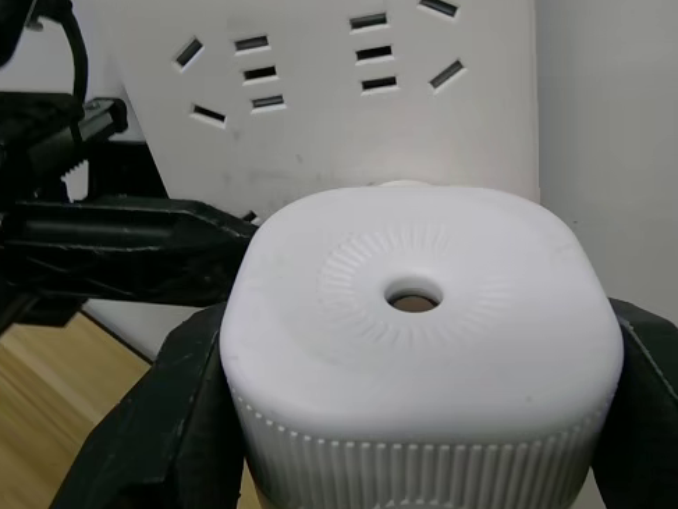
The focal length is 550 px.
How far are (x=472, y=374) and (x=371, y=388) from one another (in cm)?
1.3

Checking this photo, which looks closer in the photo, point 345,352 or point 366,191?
point 345,352

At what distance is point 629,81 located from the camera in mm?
118

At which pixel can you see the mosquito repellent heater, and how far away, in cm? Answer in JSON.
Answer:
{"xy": [421, 338], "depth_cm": 7.2}

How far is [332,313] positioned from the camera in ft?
0.251

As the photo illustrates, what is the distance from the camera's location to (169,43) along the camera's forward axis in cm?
11.6

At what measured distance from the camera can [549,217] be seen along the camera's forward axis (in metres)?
0.092

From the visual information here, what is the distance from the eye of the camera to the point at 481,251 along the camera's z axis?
0.283ft

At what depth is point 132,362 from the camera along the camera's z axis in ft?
1.333

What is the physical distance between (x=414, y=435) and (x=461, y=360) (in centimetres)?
1.2

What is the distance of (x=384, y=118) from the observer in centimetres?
11.2

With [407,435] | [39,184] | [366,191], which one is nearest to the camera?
[407,435]

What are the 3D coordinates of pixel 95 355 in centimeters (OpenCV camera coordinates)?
(-18.0, 7.5, 40.9)

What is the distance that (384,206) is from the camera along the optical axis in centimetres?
9.6

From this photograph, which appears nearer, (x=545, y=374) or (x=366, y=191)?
(x=545, y=374)

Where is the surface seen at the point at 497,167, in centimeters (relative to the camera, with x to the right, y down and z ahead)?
(3.6, -1.9, 12.0)

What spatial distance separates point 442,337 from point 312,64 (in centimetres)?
6.3
